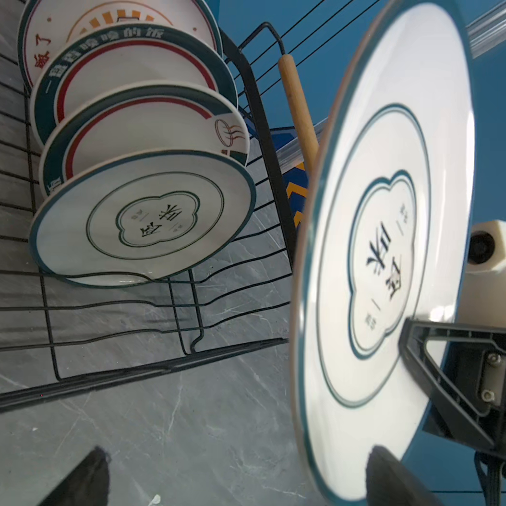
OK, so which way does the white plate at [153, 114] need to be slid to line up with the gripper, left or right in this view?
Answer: right
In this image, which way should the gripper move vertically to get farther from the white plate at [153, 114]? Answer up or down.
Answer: down
